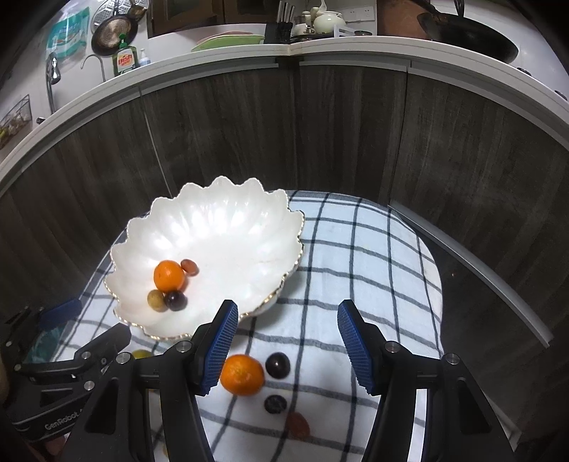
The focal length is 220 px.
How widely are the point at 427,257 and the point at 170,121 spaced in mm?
629

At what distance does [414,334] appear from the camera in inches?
8.16

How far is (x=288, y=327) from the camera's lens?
0.24 m

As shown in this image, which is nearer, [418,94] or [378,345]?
[378,345]

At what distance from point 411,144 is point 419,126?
0.154 ft

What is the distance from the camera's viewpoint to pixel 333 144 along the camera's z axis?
560mm

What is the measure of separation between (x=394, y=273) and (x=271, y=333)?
0.18m

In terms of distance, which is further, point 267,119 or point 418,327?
point 267,119

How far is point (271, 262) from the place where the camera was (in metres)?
0.29

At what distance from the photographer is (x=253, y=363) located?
0.18 meters

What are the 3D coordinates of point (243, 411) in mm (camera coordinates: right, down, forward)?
(-44, 167, 170)

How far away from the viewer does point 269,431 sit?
0.15m

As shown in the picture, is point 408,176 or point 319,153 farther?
point 319,153

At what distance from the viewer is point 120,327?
114 mm

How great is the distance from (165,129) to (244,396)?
57.8 centimetres

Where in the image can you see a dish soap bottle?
(125, 60)

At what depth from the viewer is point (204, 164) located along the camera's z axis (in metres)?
0.56

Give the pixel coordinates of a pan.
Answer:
(466, 34)

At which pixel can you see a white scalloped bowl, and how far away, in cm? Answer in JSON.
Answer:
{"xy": [227, 213], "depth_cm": 36.0}

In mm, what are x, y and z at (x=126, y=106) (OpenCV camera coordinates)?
(-382, -329, 332)

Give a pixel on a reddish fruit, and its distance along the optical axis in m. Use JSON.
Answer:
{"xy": [297, 424], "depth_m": 0.149}
